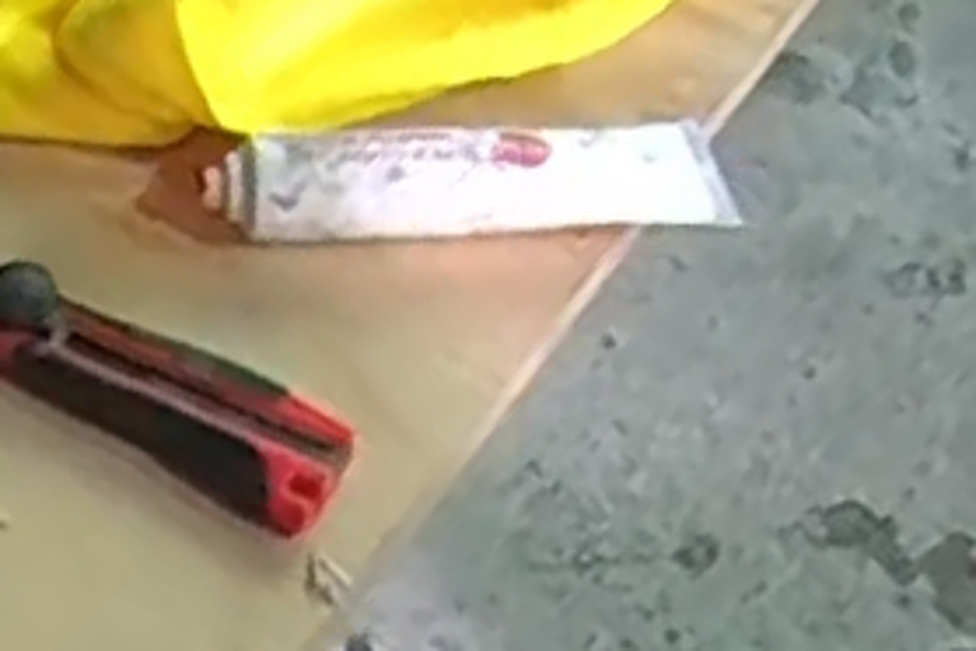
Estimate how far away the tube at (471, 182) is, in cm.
64.4
